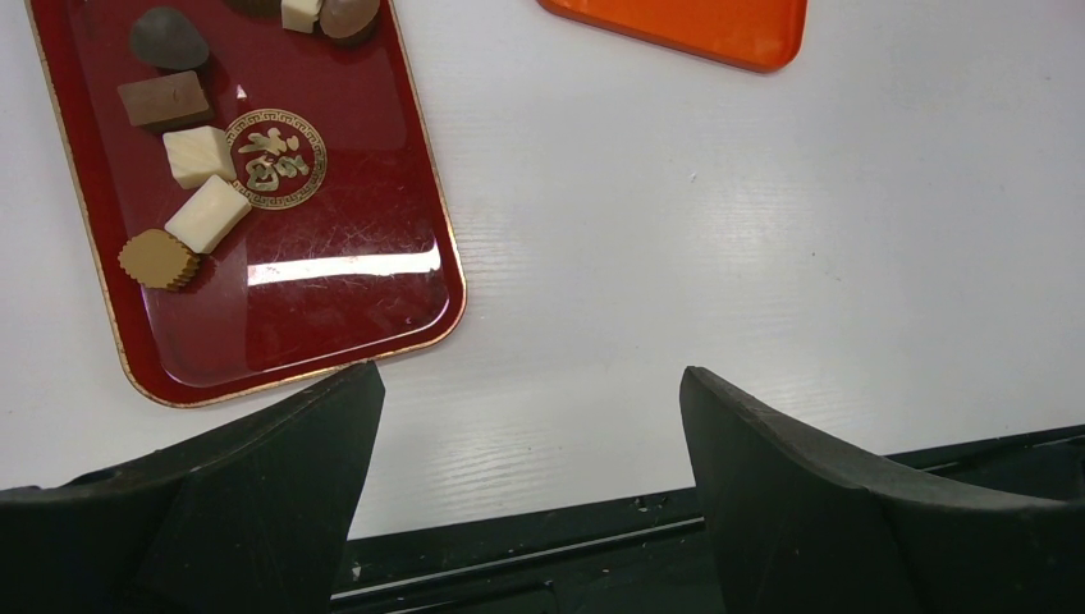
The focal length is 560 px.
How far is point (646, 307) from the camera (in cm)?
34.3
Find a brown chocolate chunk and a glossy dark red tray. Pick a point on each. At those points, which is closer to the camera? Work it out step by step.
Brown chocolate chunk: at (168, 105), depth ≈ 27.3 cm
Glossy dark red tray: at (325, 291), depth ≈ 30.0 cm
Compare the depths: 27.3 < 30.0
Answer: brown chocolate chunk
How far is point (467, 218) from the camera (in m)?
0.32
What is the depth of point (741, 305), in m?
0.36
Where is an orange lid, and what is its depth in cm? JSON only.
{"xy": [744, 32], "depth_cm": 36.5}
